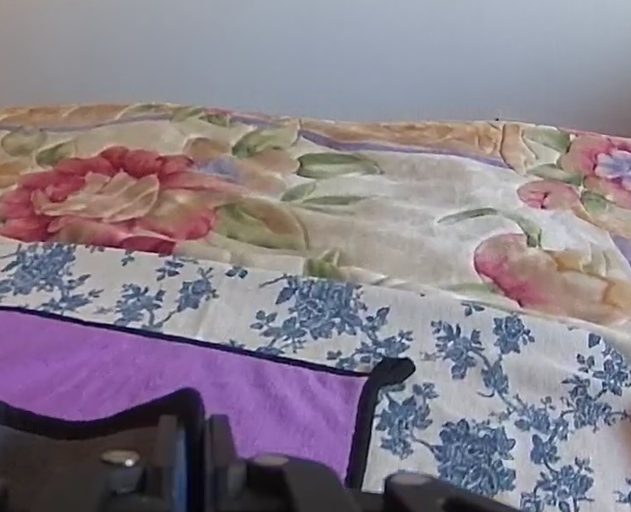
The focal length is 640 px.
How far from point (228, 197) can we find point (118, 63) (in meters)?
1.15

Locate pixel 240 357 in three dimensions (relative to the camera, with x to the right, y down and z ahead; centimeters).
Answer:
(-4.4, 6.1, 38.5)

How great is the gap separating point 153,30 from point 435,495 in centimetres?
167.7

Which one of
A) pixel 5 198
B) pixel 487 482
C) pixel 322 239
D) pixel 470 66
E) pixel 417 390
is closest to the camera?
pixel 487 482

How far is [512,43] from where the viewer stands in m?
1.46

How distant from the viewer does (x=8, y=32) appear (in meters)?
1.63

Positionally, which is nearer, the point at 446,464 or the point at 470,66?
the point at 446,464

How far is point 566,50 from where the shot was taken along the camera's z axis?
1442mm

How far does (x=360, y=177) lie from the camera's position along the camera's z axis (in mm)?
741

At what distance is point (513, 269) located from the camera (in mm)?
554

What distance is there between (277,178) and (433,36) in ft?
3.09

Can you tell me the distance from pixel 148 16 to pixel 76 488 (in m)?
1.67

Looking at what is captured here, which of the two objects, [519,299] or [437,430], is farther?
[519,299]

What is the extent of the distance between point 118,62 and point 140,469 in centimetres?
171.2

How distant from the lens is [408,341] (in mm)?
424

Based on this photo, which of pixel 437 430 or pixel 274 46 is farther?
pixel 274 46

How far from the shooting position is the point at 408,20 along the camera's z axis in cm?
148.0

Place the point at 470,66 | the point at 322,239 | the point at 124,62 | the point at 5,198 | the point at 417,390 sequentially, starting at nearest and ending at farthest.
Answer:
1. the point at 417,390
2. the point at 322,239
3. the point at 5,198
4. the point at 470,66
5. the point at 124,62

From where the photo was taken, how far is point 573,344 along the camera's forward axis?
0.43 m

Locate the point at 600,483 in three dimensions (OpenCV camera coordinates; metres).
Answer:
(0.157, 0.118, 0.308)

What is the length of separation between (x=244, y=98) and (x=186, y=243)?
116.6 centimetres

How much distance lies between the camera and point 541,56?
4.787 ft

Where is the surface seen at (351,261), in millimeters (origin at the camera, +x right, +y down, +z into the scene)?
(31, 5, 558)
